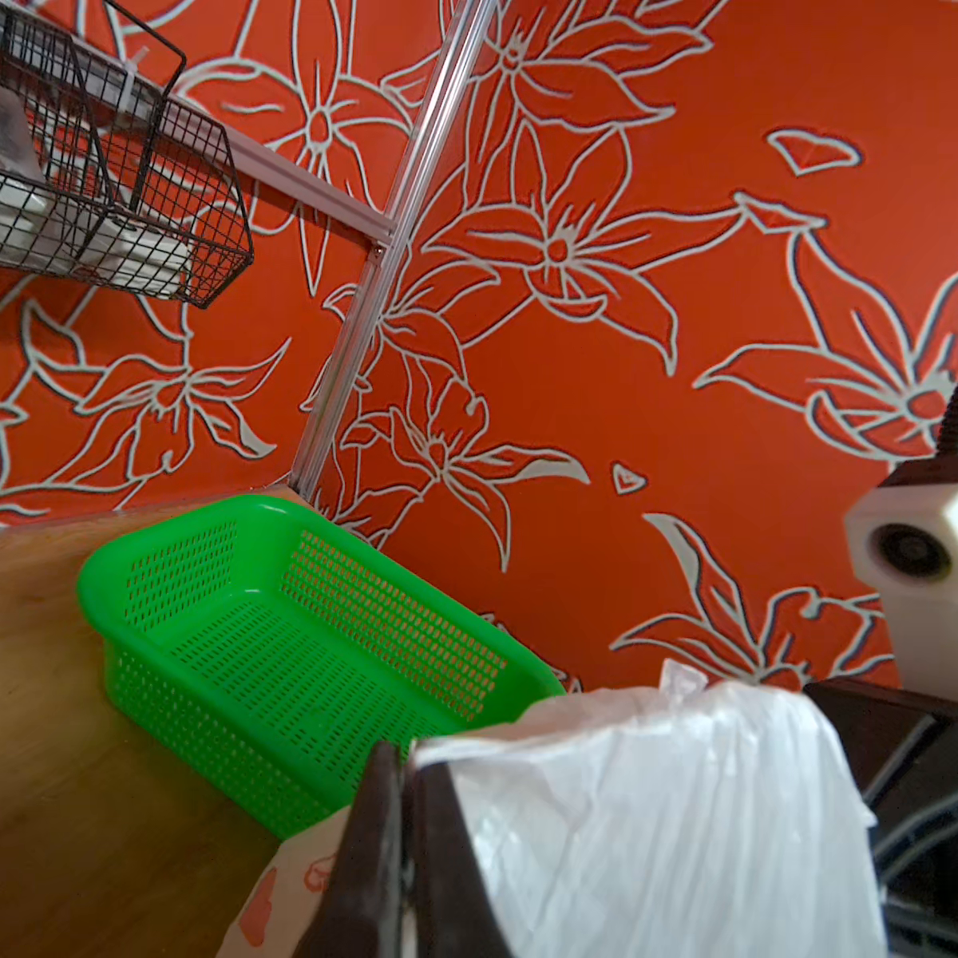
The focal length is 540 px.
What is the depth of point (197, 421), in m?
0.668
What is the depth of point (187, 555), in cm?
47.7
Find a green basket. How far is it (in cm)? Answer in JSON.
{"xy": [283, 650], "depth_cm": 52.1}
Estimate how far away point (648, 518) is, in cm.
64.7
